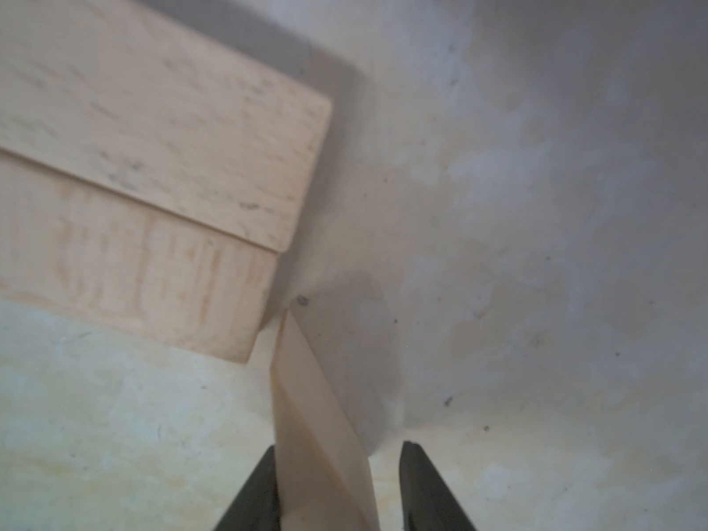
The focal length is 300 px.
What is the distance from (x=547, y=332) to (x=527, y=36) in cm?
7.4

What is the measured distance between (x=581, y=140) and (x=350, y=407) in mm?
93

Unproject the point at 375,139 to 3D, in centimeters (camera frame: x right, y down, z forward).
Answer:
(0.5, -2.7, 6.8)

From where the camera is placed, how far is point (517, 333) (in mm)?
92

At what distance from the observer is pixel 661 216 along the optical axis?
82 mm

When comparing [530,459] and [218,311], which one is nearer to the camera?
[218,311]

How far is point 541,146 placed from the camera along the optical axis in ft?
0.238

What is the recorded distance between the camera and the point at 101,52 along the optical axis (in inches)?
1.95

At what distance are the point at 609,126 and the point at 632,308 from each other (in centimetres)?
5.3

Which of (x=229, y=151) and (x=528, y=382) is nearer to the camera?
(x=229, y=151)

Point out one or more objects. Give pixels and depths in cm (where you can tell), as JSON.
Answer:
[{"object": "beige tabletop", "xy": [571, 229], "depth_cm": 8.1}, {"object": "pale wooden triangular wedge", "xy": [314, 413]}]

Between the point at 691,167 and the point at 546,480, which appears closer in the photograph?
the point at 691,167

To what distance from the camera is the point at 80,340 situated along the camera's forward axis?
7.9cm

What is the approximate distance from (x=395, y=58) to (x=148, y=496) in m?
0.150

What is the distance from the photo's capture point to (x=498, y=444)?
0.358 ft

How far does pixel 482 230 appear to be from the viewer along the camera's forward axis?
79mm

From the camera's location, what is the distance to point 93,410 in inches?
3.48

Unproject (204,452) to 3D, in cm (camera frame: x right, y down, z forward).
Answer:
(-5.1, 5.9, 9.8)
